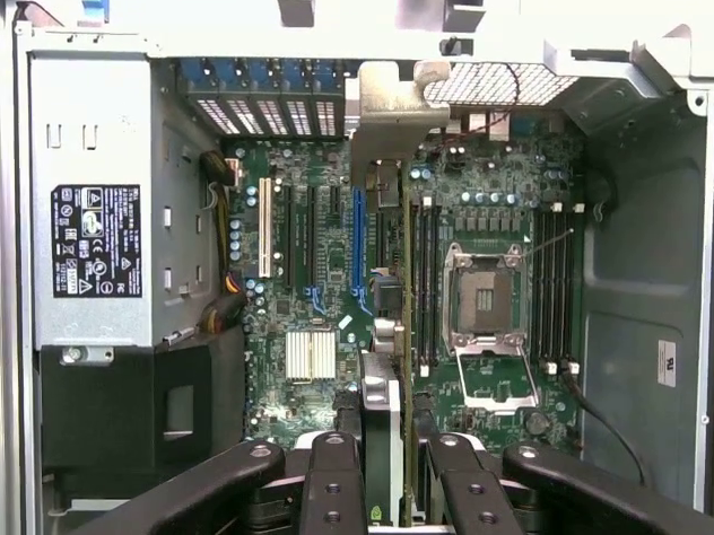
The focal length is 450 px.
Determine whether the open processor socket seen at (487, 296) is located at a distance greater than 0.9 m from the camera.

no

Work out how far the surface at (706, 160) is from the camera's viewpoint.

0.259 m

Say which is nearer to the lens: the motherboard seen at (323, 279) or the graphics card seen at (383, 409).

the graphics card

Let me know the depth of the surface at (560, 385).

0.408 m

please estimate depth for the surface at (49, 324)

0.251 m

